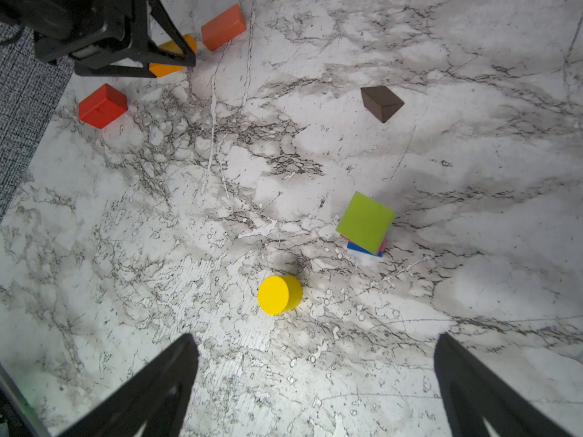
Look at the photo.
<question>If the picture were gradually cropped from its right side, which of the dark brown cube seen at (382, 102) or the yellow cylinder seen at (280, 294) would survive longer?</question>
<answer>The yellow cylinder</answer>
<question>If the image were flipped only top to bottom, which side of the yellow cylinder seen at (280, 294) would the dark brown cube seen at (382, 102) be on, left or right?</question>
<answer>Right</answer>
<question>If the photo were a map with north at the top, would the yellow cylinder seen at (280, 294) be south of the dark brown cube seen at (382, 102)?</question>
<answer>Yes</answer>
